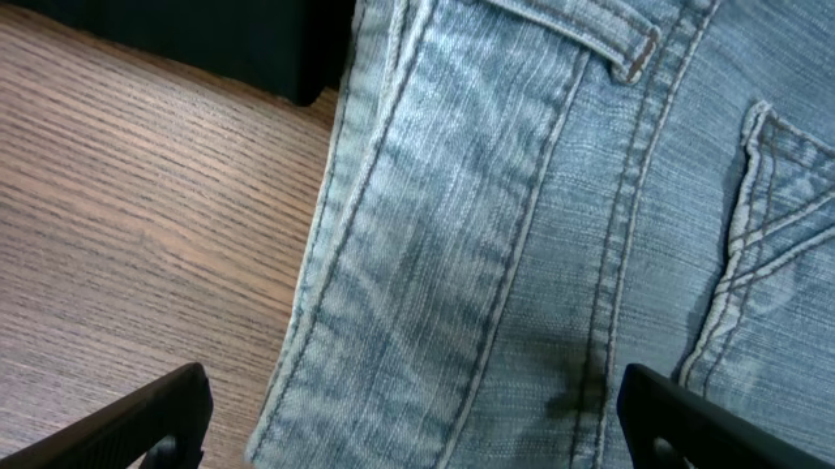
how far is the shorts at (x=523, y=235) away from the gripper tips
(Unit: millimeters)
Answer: 64
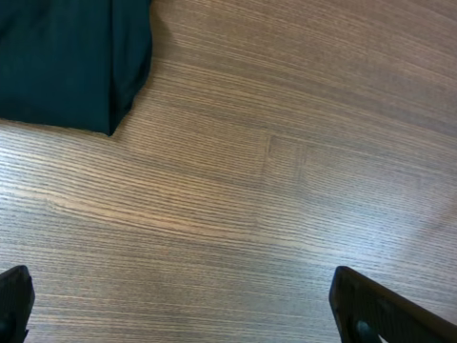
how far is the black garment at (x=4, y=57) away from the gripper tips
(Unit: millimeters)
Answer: 176
